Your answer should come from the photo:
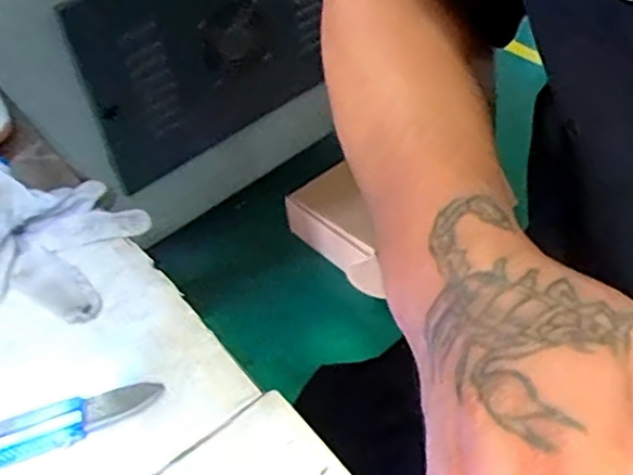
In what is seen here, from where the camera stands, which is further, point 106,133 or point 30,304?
point 106,133

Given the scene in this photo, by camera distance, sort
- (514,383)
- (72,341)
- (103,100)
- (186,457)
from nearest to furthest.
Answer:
(514,383), (186,457), (72,341), (103,100)

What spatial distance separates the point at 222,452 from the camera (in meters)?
0.348

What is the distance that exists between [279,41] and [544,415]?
1.219 m

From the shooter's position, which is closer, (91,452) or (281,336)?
(91,452)

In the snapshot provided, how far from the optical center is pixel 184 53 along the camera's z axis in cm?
117.2

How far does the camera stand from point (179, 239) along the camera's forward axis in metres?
1.392

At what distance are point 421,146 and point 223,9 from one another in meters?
0.995

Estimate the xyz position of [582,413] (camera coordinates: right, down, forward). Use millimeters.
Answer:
(72, 47, 186)

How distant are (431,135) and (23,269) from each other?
0.284m

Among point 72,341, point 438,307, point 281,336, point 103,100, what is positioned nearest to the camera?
point 438,307

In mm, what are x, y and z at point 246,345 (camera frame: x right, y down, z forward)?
(-127, 196, 1260)

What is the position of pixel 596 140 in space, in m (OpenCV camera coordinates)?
(0.111, -0.038, 0.274)

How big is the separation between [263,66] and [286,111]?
139 millimetres

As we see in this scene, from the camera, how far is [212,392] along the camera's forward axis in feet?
1.205

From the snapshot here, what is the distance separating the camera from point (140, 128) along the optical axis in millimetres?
1205

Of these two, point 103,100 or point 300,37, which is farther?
point 300,37

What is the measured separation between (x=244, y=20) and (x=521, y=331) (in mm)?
1124

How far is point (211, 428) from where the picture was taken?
356 mm

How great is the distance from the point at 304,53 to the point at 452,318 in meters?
1.235

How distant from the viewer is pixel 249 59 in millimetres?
1286

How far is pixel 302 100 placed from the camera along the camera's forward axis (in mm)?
1465

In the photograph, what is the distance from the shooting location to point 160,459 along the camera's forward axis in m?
0.348
